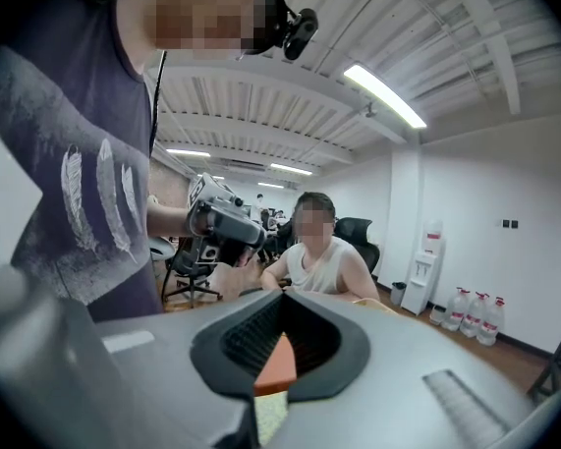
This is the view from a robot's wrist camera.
Q: Estimate the camera's range to pixel (364,158). Measure in m. Reply in plain English.
A: In this image, the depth of pixel (364,158) is roughly 2.84 m.
Q: What's the straight distance from pixel (341,269) over to pixel (364,158)? Measure in m. Reply in plain English.
A: The segment joining pixel (341,269) and pixel (364,158) has a length of 3.23 m.
Q: Say how far pixel (238,164) is from pixel (178,289). Measure in m. Reply in plain English.
A: The 3D distance between pixel (238,164) and pixel (178,289) comes to 3.95 m.
